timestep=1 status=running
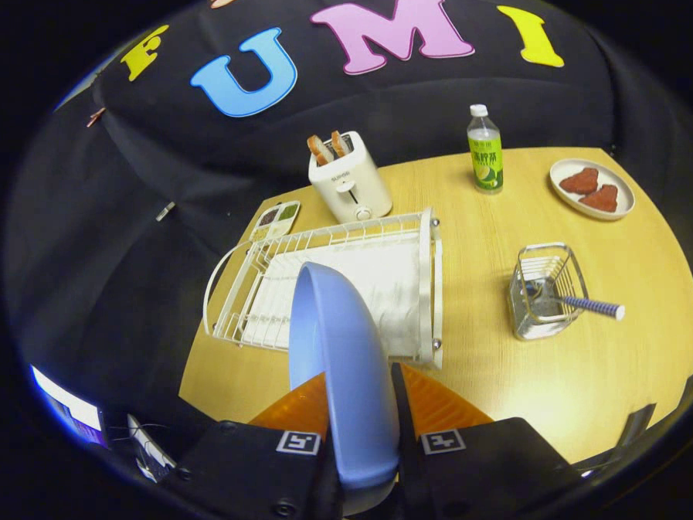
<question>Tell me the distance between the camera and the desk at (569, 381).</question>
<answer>Roughly 19cm.</answer>
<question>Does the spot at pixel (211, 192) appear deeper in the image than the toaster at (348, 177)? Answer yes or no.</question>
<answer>Yes.</answer>
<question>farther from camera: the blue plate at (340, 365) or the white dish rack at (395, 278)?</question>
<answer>The white dish rack is the farther one.</answer>
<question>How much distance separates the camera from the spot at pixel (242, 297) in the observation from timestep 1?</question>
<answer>That's 57cm.</answer>
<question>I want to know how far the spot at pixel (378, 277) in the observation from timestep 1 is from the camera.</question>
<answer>43cm or so.</answer>
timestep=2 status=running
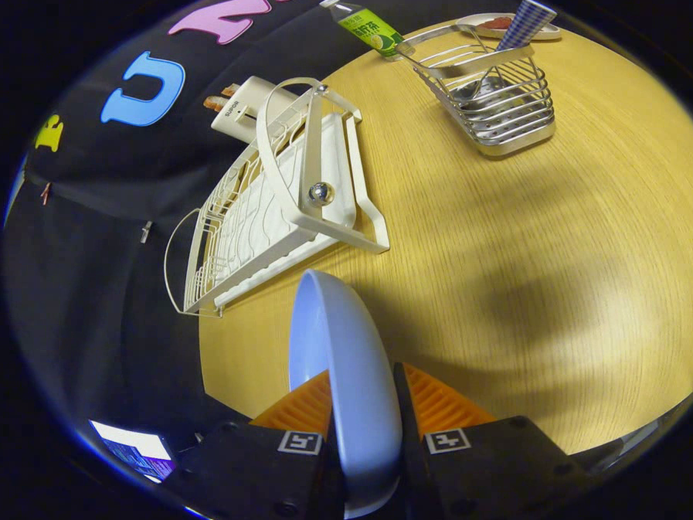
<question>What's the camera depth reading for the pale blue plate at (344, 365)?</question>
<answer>That's 9cm.</answer>
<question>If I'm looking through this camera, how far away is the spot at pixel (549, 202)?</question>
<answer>Approximately 12cm.</answer>
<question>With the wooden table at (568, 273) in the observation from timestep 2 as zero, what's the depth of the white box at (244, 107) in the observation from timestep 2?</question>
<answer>I'd say 23cm.</answer>
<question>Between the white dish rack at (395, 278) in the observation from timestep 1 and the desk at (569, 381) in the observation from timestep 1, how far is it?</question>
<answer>Around 33cm.</answer>
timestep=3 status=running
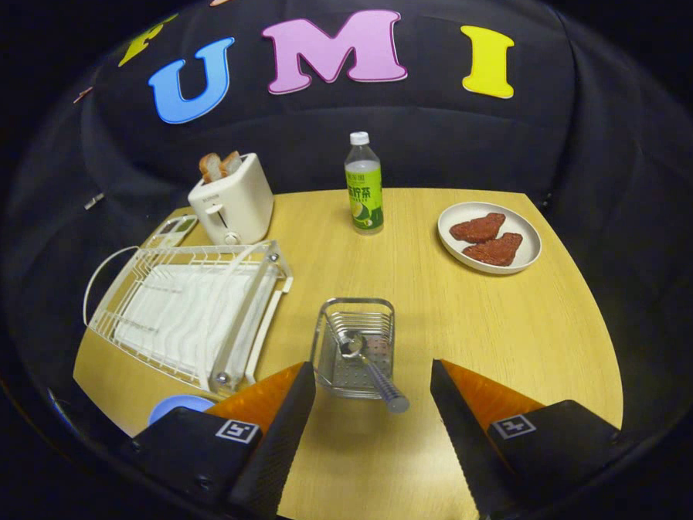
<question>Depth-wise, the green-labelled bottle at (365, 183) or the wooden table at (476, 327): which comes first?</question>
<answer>The wooden table, by the look of it.</answer>
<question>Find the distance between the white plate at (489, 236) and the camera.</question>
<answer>The depth is 43cm.</answer>
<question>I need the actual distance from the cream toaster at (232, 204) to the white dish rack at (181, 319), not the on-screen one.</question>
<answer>~26cm</answer>
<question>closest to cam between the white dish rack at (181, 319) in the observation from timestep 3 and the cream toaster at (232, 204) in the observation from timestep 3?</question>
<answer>It looks like the white dish rack is nearer.</answer>
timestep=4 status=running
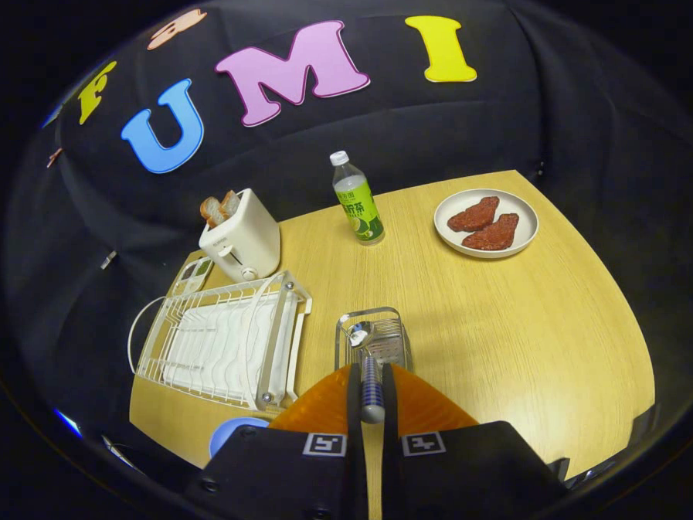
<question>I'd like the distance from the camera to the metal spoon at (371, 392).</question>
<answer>Depth: 11cm.</answer>
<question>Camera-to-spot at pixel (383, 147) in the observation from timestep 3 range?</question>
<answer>The depth is 64cm.</answer>
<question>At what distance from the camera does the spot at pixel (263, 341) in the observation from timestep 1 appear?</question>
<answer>About 46cm.</answer>
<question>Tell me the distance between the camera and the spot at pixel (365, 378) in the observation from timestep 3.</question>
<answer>Approximately 27cm.</answer>
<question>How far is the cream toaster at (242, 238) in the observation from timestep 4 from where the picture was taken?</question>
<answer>Looks like 49cm.</answer>
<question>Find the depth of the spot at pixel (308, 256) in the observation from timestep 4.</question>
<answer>Maybe 58cm.</answer>
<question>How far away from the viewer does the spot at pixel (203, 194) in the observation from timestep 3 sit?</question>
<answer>It's 41cm away.</answer>
